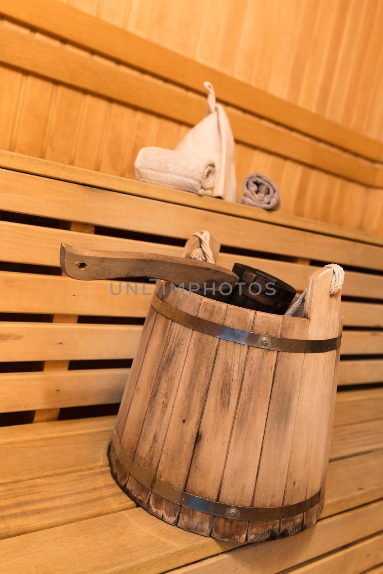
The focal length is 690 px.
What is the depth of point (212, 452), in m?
0.740
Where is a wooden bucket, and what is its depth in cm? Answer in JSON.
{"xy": [230, 415], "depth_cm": 73.9}
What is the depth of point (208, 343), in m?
0.748
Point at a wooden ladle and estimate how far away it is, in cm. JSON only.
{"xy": [142, 267], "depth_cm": 75.3}
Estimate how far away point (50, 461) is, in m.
0.847
